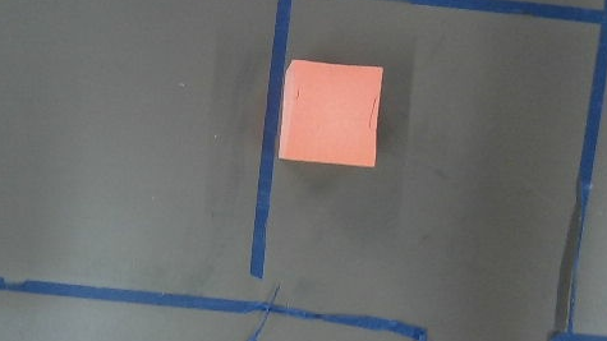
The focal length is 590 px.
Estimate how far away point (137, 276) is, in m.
0.45
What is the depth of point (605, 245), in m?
0.45
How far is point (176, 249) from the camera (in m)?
0.45
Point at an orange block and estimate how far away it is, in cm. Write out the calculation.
Position in the image: (329, 98)
Endpoints: (326, 163), (334, 64)
Size in pixels = √((334 - 326)² + (163 - 64)²) = 99 px
True size ≈ 6.3 cm
Distance = focal length × true size / size in pixels = 590 × 6.3 / 99 = 37.5 cm
